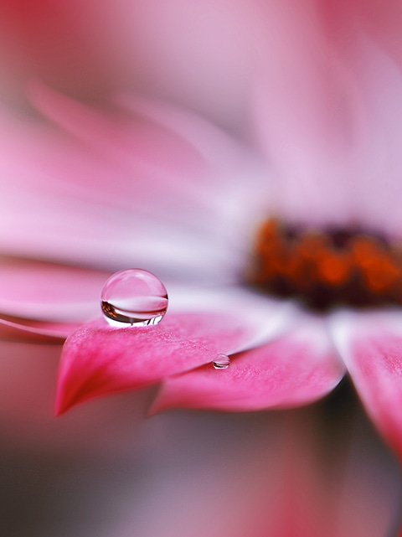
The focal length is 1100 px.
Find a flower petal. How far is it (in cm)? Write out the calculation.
Location: (143, 353)
Edge pixels: (59, 375), (250, 325)
Span in the image = √((250 - 59)² + (375 - 325)²) = 197 px
Actual span ≈ 1.4 cm
Distance from the camera = focal length · actual span / span in the image = 1100 · 1.4 / 197 = 7.8 cm
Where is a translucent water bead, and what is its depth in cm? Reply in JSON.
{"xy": [133, 298], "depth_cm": 8.6}
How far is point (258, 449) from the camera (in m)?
0.074
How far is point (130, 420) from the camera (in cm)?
7.7
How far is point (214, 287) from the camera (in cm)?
11.0
